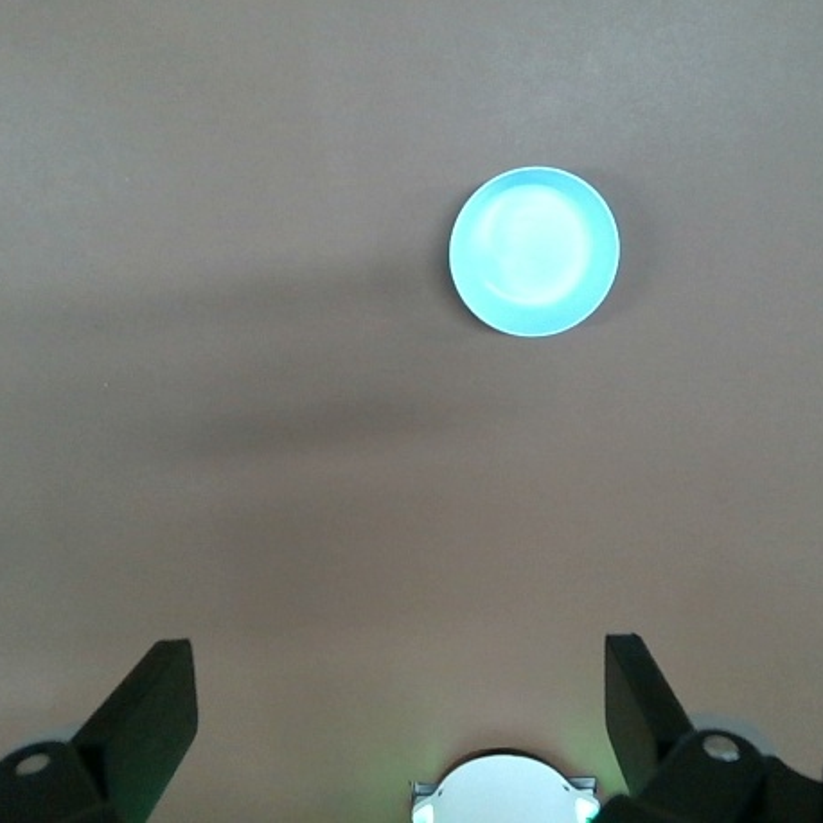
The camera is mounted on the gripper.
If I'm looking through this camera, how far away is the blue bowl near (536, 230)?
52.7 cm.
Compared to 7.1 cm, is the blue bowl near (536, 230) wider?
yep
